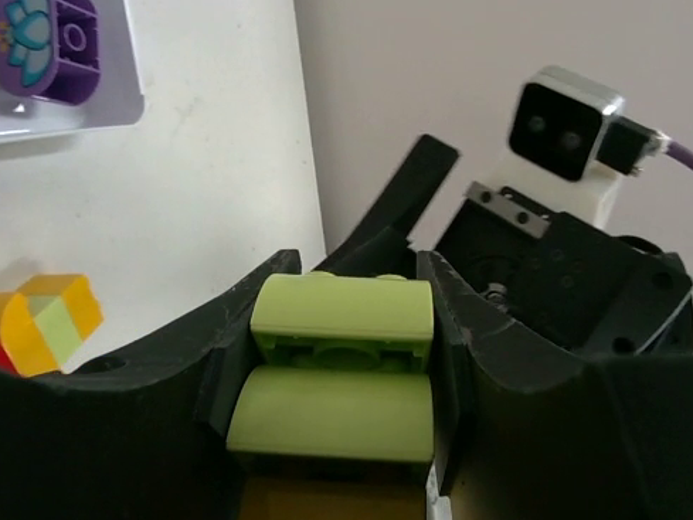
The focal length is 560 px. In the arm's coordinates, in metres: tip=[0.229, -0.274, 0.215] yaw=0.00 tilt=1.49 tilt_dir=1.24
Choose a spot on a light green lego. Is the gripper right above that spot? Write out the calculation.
Light green lego: pixel (301, 413)
Spot straight below the gripper: left of the picture
Offset right in the picture ~ -0.052 m (as if seen from straight overhead; perspective puts the point's pixel right of the landing spot)
Offset up in the picture ~ -0.037 m
Picture right, in the arm's axes = (cos(yaw), sin(yaw)) = (cos(0.00), sin(0.00)) = (1.000, 0.000)
Picture up, in the arm's axes = (-sin(yaw), cos(yaw)) = (0.000, 1.000)
Move = offset right * picture right + offset up * picture up = -0.052 * (1.000, 0.000) + (-0.037) * (0.000, 1.000) = (-0.052, -0.037) m
New position = tip + move = (0.229, -0.274) + (-0.052, -0.037) = (0.177, -0.311) m
Length of the move = sqrt((-0.052)**2 + (-0.037)**2) = 0.064 m
Lined up (within 0.02 m)? 0.064 >= 0.02, so no
